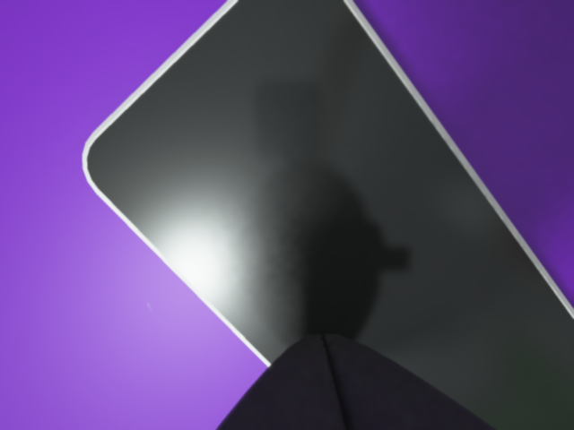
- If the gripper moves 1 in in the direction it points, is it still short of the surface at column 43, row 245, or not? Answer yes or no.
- No.
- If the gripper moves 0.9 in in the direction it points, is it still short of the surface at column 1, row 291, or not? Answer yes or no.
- No.
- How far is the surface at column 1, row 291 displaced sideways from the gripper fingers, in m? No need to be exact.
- 0.09 m to the left.
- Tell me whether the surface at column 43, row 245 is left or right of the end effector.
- Left.
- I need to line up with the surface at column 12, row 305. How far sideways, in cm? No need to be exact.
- 9 cm to the left.
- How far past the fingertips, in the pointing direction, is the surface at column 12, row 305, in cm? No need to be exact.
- ~1 cm.
